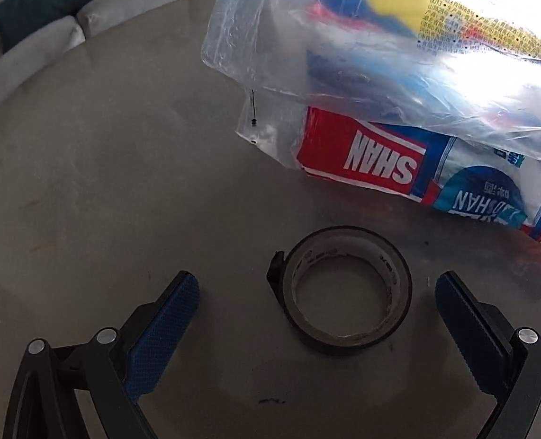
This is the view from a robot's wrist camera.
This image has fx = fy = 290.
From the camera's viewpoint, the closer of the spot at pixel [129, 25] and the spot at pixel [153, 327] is the spot at pixel [153, 327].
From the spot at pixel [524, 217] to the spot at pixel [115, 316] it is 0.20 metres.
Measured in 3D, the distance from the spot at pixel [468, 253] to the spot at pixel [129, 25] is 0.56 metres.
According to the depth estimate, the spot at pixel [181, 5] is 0.40 metres from the camera.
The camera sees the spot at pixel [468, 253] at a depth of 0.12 metres.
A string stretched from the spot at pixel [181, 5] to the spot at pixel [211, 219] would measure 0.48 metres.
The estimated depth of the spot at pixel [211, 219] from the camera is 0.14 metres.
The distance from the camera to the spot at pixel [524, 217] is 0.10 metres.
